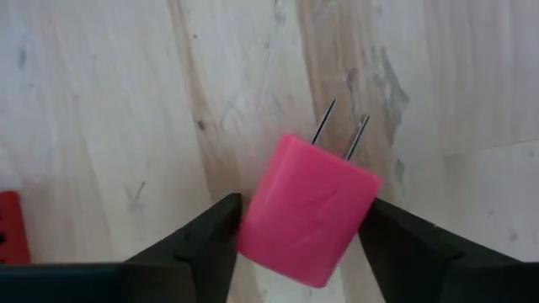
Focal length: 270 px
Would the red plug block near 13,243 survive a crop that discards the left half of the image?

No.

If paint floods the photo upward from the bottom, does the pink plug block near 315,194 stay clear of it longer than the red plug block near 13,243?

Yes.

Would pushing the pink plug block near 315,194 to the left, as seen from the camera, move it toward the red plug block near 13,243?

Yes.

